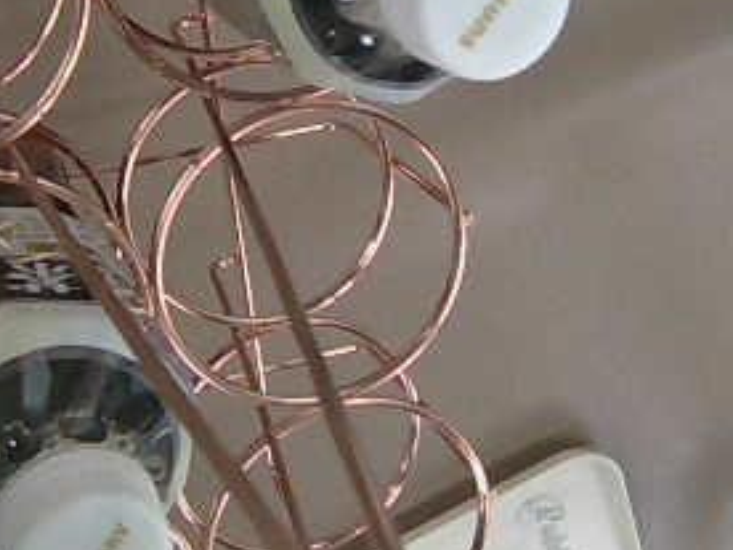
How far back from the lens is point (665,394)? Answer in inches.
Looks like 27.4 inches.
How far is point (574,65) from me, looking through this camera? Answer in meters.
Around 0.561 meters.
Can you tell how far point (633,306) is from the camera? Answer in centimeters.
Approximately 65.3 centimeters.
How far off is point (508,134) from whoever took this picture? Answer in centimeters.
Its depth is about 56.7 centimeters.
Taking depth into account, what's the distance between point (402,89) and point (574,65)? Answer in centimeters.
Around 30.8 centimeters.
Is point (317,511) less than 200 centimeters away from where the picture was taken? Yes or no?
Yes
